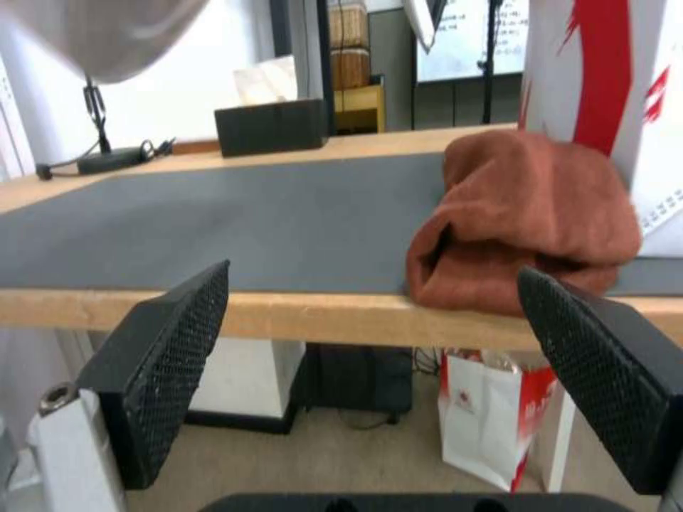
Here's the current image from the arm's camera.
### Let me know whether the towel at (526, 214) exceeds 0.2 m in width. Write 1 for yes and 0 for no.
0

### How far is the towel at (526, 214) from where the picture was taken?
I'd say 0.186 m.

